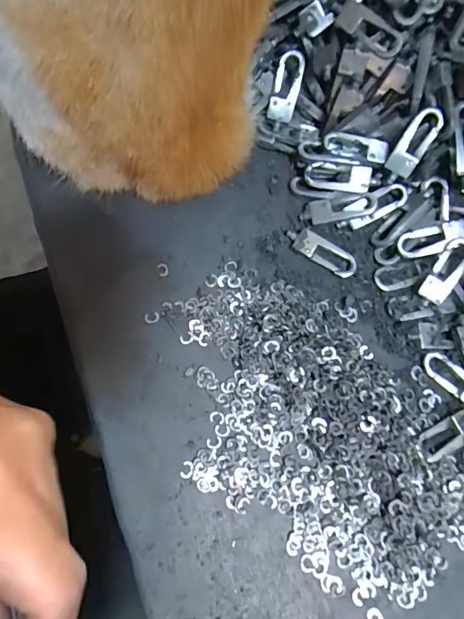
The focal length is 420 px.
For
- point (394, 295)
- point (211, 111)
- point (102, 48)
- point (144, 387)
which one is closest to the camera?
point (102, 48)

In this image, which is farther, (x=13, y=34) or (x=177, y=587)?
(x=177, y=587)

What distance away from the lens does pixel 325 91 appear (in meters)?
0.254

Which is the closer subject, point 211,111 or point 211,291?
point 211,111

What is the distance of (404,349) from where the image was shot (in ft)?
0.777

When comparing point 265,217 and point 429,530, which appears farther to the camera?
point 265,217

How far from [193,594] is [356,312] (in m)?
0.166

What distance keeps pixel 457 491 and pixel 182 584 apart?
5.69 inches

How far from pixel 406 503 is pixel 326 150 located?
0.655ft

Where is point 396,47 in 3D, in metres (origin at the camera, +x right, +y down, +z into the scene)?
(0.091, -0.145, 0.233)

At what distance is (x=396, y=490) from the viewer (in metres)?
0.211

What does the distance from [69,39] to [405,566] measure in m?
0.271

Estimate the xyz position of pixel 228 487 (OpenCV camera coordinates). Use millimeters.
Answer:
(-2, 89, 210)

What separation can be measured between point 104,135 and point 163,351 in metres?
0.111

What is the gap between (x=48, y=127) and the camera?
0.657ft

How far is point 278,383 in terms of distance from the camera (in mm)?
223

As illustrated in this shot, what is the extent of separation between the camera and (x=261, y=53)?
0.256 meters

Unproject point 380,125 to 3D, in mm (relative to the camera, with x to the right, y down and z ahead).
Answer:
(88, -109, 249)

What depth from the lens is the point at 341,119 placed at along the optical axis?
0.254 meters

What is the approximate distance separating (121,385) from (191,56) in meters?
0.157

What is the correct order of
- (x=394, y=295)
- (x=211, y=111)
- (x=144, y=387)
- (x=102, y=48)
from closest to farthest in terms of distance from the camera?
(x=102, y=48), (x=211, y=111), (x=144, y=387), (x=394, y=295)

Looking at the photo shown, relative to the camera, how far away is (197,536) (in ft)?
0.669

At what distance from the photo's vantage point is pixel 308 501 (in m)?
0.210
